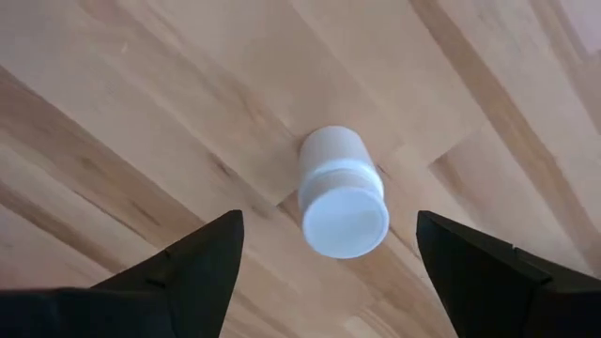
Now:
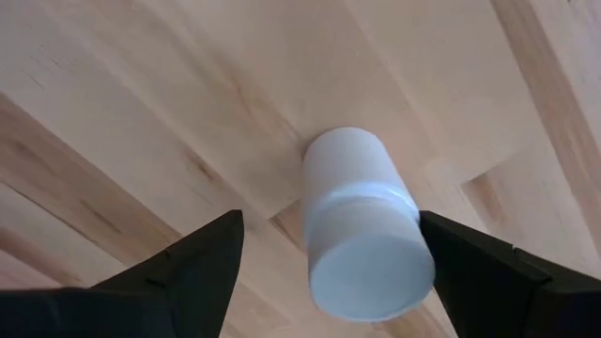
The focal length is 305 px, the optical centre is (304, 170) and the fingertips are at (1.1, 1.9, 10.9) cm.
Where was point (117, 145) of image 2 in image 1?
[157, 154]
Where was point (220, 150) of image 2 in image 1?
[234, 152]
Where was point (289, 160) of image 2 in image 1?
[287, 155]
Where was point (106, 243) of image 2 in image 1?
[149, 235]
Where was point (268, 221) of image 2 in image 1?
[276, 207]
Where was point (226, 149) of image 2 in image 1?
[239, 151]
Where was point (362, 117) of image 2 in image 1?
[341, 116]
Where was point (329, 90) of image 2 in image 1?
[312, 98]
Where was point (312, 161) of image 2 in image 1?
[305, 155]
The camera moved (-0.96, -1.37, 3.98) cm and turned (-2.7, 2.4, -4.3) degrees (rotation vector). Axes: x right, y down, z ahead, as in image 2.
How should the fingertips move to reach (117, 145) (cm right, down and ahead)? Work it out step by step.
Match in image 1: (157, 154)
Lens distortion: small
Corrected for the turn = (157, 154) rotated by (2.7, -2.4, 4.3) degrees = (142, 127)
Shift in x = 142 − 117 = 25 px
Pixels from centre = 142 − 304 = -162 px
Depth = (focal length × move right − pixels from centre × move ahead) ÷ shift = (305 × (-0.96) − (-162) × 3.98) ÷ 25 = (-292.8 − (-644.76)) ÷ 25 = 351.96 ÷ 25 = 14.1 cm
Right of the camera = (x − centre x) × depth ÷ focal length = (117 − 304) × 14.1 ÷ 305 = -8.6 cm
Down from the camera = (y − centre y) × depth ÷ focal length = (145 − 170) × 14.1 ÷ 305 = -1.2 cm
From the fingertips = (right, down, depth) − fingertips = (-8.6, -1.2, 14.1) − (1.1, 1.9, 10.9) = (-9.7, -3.1, 3.2) cm
Would the fingertips close on that exact spot? no
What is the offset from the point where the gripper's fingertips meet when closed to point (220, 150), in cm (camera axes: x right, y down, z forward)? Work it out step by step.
Match in image 1: (234, 152)
Lens distortion: small
Corrected for the turn = (234, 152) rotated by (2.7, -2.4, 4.3) degrees = (222, 132)
Shift in y = 132 − 150 = -18 px
Pixels from centre = 132 − 170 = -38 px
Depth = (focal length × move down − pixels from centre × move ahead) ÷ shift = (305 × (-1.37) − (-38) × 3.98) ÷ (-18) = (-417.85 − (-151.24)) ÷ (-18) = -266.61 ÷ (-18) = 14.8 cm
Right of the camera = (x − centre x) × depth ÷ focal length = (220 − 304) × 14.8 ÷ 305 = -4.1 cm
Down from the camera = (y − centre y) × depth ÷ focal length = (150 − 170) × 14.8 ÷ 305 = -1.0 cm
From the fingertips = (right, down, depth) − fingertips = (-4.1, -1.0, 14.8) − (1.1, 1.9, 10.9) = (-5.2, -2.9, 3.9) cm
Would the fingertips close on that exact spot? no
